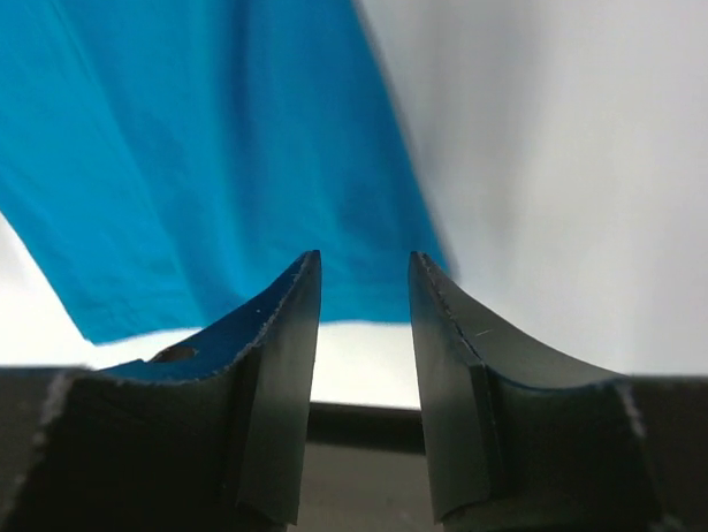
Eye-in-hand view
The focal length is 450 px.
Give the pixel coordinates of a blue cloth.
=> (197, 142)
